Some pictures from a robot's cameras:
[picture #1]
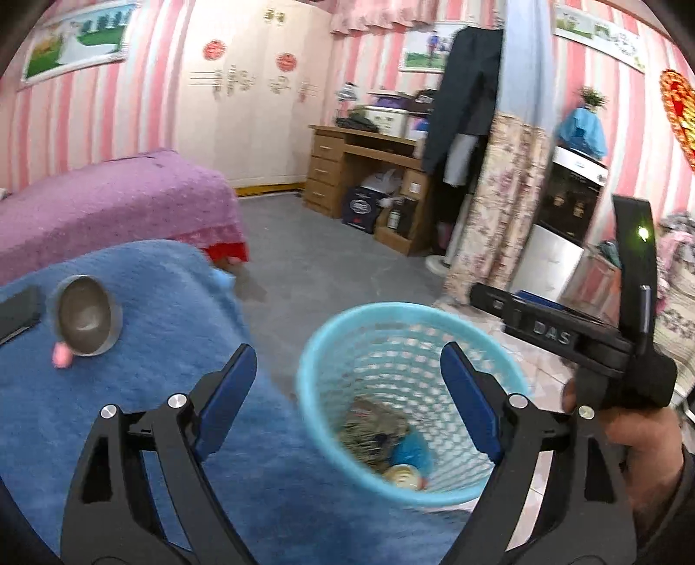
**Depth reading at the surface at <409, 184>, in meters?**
1.568 m

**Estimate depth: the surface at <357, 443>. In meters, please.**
0.330 m

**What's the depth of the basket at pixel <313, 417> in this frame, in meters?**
0.181 m

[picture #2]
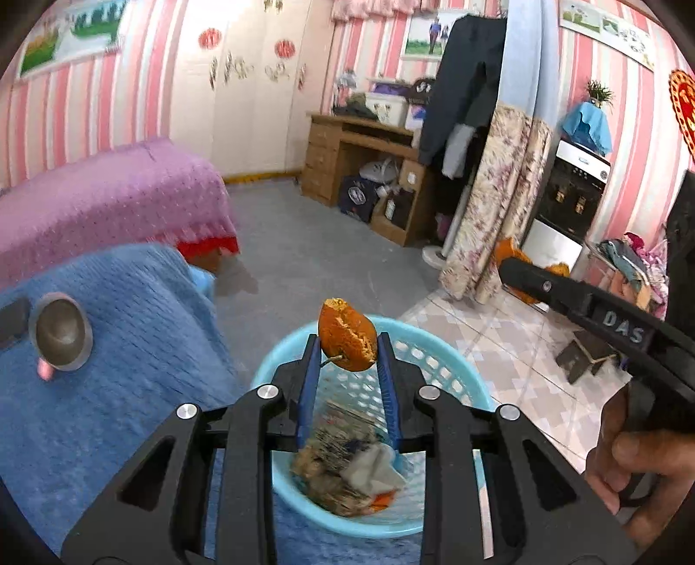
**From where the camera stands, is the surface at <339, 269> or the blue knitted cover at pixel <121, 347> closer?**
The blue knitted cover at pixel <121, 347>

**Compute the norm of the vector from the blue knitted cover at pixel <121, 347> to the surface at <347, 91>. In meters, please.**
2.596 m

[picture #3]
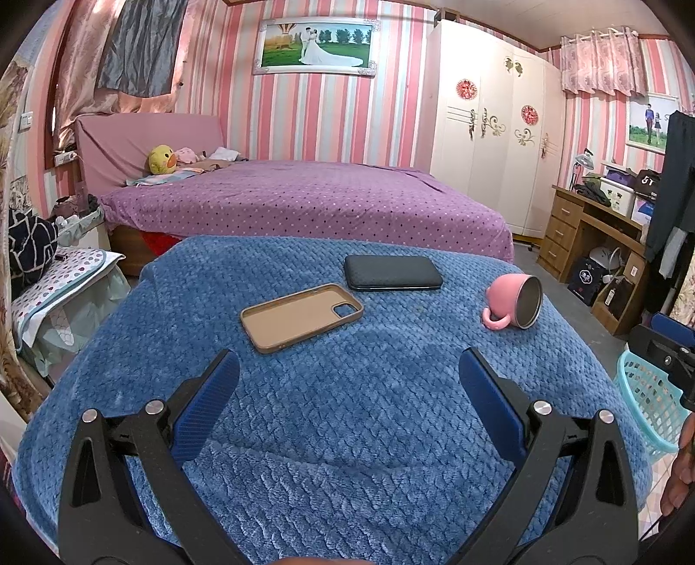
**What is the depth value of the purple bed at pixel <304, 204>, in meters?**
0.993 m

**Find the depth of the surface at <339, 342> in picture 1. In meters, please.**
0.299 m

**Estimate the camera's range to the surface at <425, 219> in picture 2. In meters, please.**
1.649 m

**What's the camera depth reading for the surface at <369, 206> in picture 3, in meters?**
1.006 m

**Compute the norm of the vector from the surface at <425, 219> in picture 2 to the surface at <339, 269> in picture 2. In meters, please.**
0.707 m

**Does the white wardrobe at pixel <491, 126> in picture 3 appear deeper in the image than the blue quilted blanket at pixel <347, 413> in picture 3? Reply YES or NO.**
YES

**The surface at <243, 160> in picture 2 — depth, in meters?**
2.177 m

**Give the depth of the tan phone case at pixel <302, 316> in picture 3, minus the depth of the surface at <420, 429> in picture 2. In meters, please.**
0.260 m

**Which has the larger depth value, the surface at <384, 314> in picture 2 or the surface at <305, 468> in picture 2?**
The surface at <384, 314> in picture 2

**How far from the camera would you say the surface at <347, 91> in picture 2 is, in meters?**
2.064 m

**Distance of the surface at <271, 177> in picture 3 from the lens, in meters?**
1.387 m

